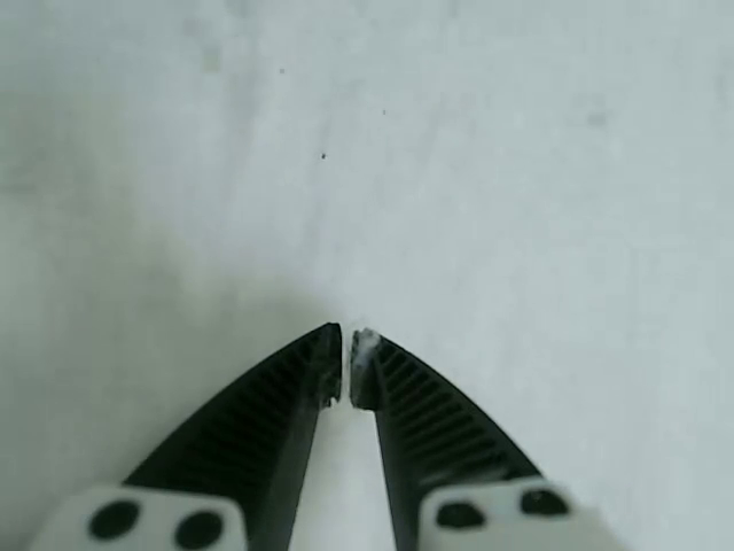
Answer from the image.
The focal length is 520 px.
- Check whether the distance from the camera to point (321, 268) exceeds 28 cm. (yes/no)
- No
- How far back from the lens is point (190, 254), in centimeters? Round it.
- Depth: 15 cm.
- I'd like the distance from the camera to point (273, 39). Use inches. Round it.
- Looks like 6 in.
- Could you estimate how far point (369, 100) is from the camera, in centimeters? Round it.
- Around 16 cm.
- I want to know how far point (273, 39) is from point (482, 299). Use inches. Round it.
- Just about 4 in.
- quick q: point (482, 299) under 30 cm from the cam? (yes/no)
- Yes
